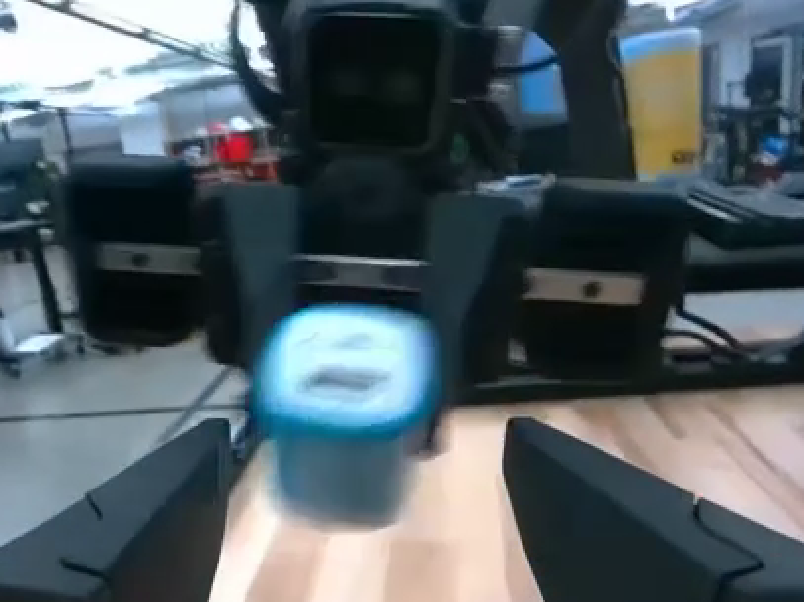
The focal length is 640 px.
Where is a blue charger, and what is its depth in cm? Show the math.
Pixel: (344, 381)
Endpoints: (329, 522), (356, 307)
Apparent size = sqrt((356 - 329)^2 + (522 - 307)^2) = 217 px
True size: about 4.2 cm
Depth = focal length * true size / apparent size = 640 * 4.2 / 217 = 12.4 cm
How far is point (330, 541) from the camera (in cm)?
44.1
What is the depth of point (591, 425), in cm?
54.9
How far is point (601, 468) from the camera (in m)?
0.084
